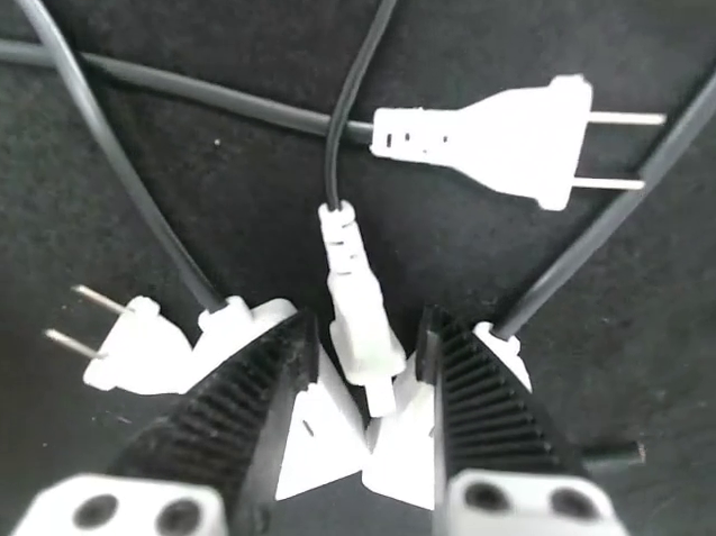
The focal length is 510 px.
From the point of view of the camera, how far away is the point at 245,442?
0.295ft

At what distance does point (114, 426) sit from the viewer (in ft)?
0.53

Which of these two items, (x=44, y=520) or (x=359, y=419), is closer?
(x=44, y=520)

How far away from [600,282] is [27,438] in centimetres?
18.0

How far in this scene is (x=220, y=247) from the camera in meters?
0.12

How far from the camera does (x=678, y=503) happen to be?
0.17m

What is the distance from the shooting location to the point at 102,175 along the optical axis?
11.5 cm

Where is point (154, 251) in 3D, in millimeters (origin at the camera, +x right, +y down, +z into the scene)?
(-50, -4, 126)

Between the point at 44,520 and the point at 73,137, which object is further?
the point at 73,137

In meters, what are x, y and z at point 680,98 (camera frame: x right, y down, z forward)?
(0.064, -0.034, 0.102)

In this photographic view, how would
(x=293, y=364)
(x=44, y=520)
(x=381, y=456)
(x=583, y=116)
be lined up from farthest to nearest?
1. (x=381, y=456)
2. (x=293, y=364)
3. (x=583, y=116)
4. (x=44, y=520)

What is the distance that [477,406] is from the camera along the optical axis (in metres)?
0.10

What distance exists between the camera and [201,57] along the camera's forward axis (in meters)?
0.10

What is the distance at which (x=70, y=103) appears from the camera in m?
0.11

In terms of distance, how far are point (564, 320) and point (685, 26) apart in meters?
0.07

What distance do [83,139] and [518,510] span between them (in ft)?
0.36

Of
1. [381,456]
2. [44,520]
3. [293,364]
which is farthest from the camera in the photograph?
[381,456]

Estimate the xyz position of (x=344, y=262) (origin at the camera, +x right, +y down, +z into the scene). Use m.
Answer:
(-0.003, -0.001, 0.112)

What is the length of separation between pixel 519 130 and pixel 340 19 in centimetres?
4.0

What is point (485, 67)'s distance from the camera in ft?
0.33

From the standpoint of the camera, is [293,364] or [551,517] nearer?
[551,517]

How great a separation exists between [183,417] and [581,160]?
95 mm

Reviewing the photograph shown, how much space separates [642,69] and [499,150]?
32mm
